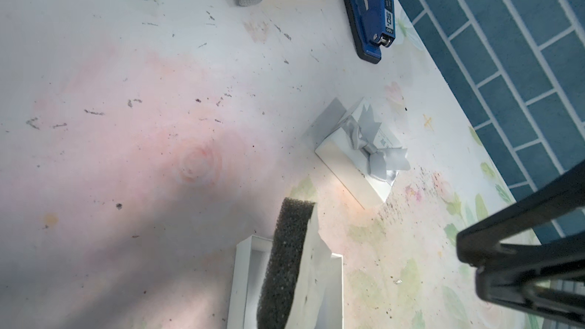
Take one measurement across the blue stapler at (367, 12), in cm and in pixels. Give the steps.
Actual span ≈ 5.4 cm
Edges: (347, 13), (393, 11)
Apparent span = √((393 − 347)² + (13 − 11)²) = 46 px
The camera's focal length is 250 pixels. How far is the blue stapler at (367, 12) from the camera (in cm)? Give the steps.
Distance from the camera = focal length × actual span / apparent span = 250 × 5.4 / 46 = 29.3 cm
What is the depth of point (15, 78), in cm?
14.1
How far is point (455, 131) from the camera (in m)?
0.385
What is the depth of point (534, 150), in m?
0.421
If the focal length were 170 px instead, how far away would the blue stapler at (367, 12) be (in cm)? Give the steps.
Distance from the camera = focal length × actual span / apparent span = 170 × 5.4 / 46 = 20.0 cm
